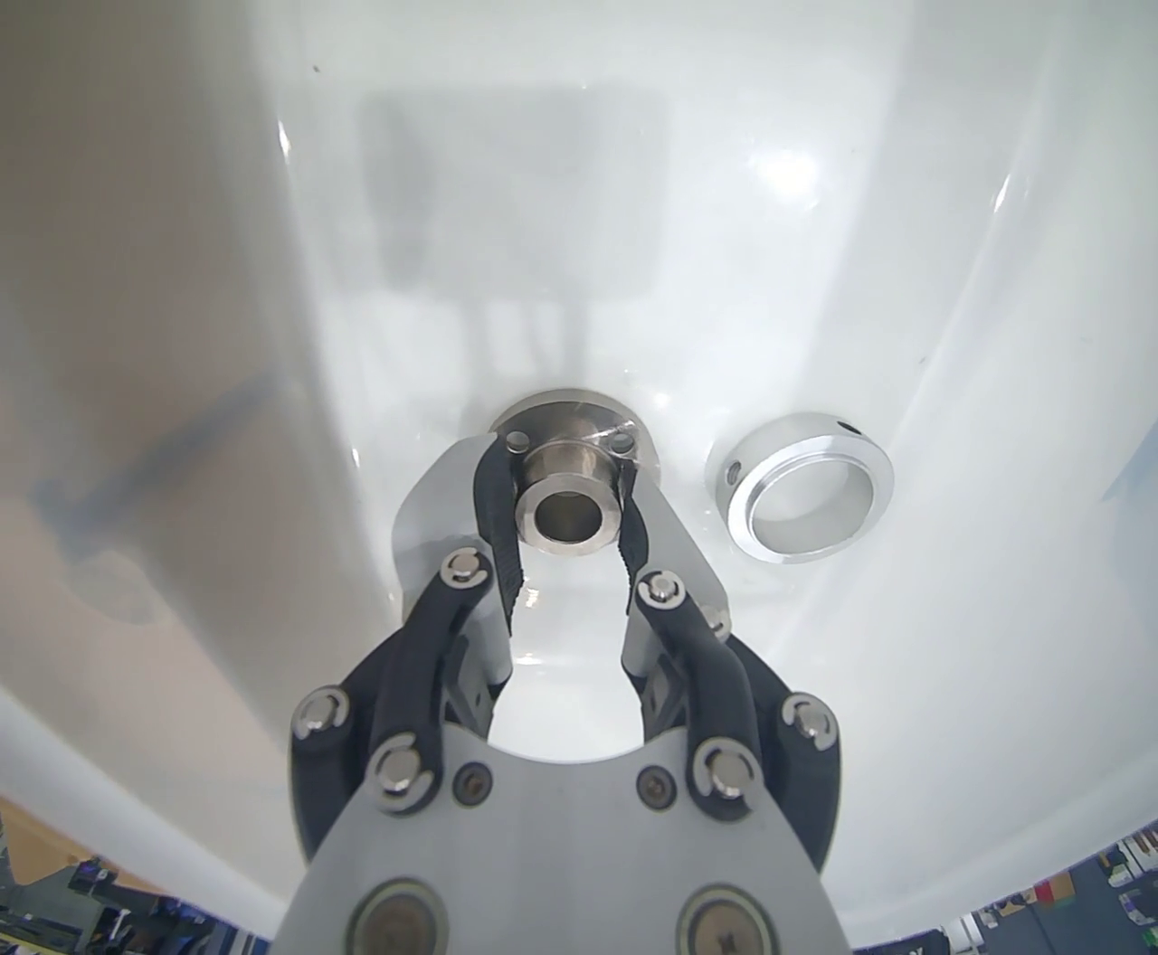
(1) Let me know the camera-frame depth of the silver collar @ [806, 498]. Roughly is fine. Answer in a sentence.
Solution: The z-distance from the camera to the silver collar @ [806, 498] is 14 cm.
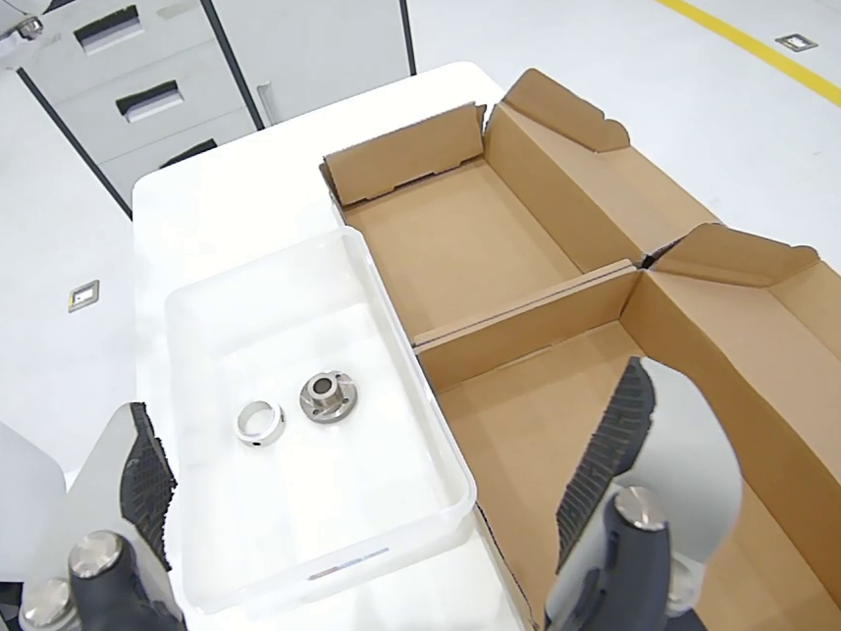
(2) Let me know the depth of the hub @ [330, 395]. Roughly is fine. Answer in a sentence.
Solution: The z-distance from the camera to the hub @ [330, 395] is 44 cm.
